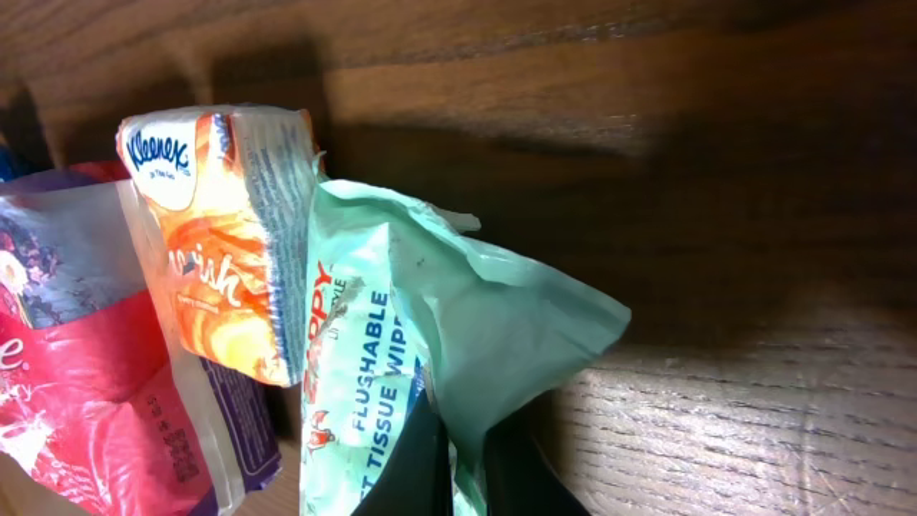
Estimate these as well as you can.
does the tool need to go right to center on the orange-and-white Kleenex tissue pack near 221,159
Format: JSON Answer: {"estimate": false}
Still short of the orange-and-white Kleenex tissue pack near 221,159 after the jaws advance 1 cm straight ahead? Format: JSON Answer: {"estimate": true}
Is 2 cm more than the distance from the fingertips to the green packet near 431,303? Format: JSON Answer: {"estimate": false}
